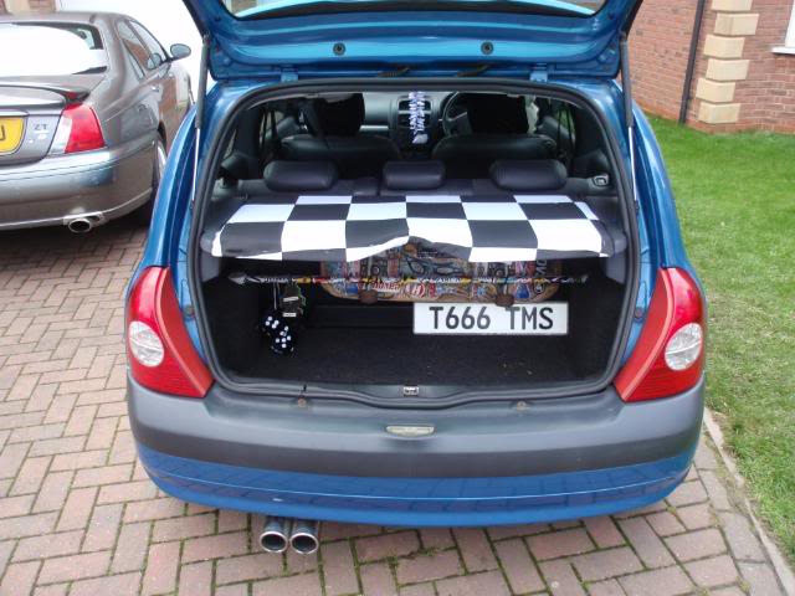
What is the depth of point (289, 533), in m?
1.762
